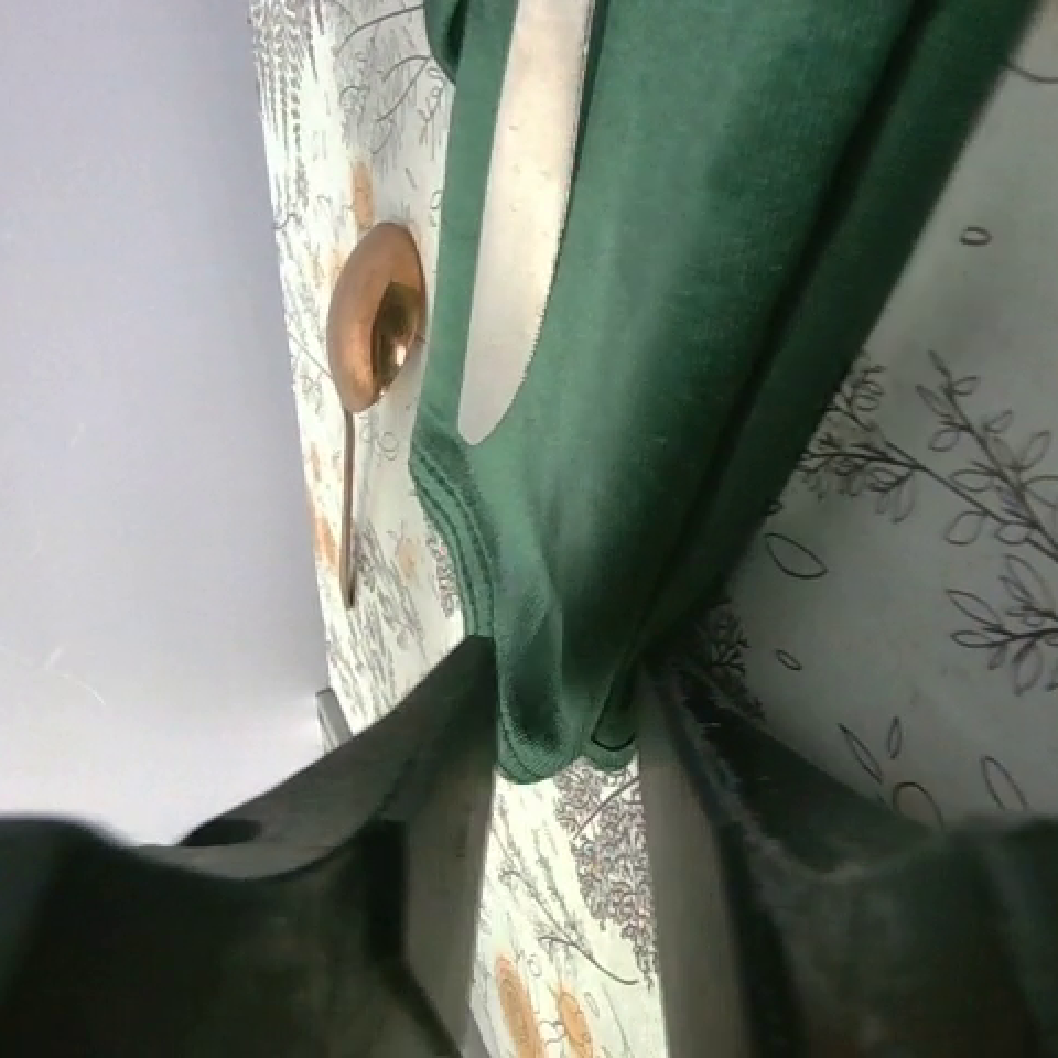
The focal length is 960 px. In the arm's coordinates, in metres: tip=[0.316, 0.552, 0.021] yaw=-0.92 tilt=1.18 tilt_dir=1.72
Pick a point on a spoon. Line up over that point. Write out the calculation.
Spoon: pixel (378, 303)
Spot straight below the gripper: (565, 656)
Error right in the picture ≈ -0.125 m
Error up in the picture ≈ 0.035 m
Picture right, in the arm's axes = (cos(yaw), sin(yaw)) = (cos(-0.92), sin(-0.92)) = (0.606, -0.796)
Picture up, in the arm's axes = (-sin(yaw), cos(yaw)) = (0.796, 0.606)
Move = error right · picture right + error up · picture up = -0.125 · (0.606, -0.796) + 0.035 · (0.796, 0.606) = (-0.048, 0.121) m
Goal = tip + move = (0.316, 0.552) + (-0.048, 0.121) = (0.268, 0.673) m
Length of the move = √((-0.048)² + 0.121²) = 0.130 m
Lined up to begin with (within 0.02 m)? 0.130 ≥ 0.02, so no
